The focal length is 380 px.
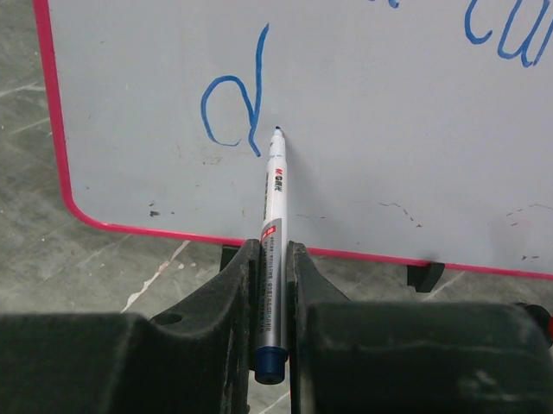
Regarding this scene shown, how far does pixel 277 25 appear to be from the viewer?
6.89 inches

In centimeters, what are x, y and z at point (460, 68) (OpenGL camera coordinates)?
(9.7, 7.3, -19.2)

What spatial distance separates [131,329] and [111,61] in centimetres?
17.6

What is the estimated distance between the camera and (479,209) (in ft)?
0.85

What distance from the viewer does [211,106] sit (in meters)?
0.20

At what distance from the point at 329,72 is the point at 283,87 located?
0.081 ft

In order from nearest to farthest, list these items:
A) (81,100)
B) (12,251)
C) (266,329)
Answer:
(266,329), (81,100), (12,251)

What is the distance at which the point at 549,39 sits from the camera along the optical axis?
0.18 m

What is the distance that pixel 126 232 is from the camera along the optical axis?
0.25 m

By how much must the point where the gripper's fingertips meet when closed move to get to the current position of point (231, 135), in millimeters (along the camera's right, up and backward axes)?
(-26, 58, -62)

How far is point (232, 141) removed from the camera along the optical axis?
0.21 metres

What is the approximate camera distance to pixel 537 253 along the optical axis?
0.30 meters

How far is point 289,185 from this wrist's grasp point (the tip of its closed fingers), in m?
0.09

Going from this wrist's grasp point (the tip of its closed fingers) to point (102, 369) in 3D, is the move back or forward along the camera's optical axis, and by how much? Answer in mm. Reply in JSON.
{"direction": "back", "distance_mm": 115}

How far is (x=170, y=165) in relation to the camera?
221 mm

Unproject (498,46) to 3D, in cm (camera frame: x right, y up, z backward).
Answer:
(11.4, 8.3, -18.6)

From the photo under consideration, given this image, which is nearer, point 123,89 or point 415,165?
point 123,89

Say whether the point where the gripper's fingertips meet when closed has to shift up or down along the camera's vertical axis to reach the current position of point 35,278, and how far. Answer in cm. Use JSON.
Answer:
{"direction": "down", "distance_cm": 2.8}

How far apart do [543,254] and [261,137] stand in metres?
0.26

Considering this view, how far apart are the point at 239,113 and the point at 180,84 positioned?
0.109 ft

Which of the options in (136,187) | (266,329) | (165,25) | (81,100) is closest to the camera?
(266,329)

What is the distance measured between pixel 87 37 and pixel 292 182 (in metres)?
0.13

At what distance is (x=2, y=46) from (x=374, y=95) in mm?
271

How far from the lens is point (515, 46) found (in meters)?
0.19

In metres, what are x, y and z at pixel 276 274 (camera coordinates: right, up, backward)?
(0.000, -0.022, -0.124)

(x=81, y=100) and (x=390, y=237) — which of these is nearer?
(x=81, y=100)

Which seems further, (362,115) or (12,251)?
(12,251)
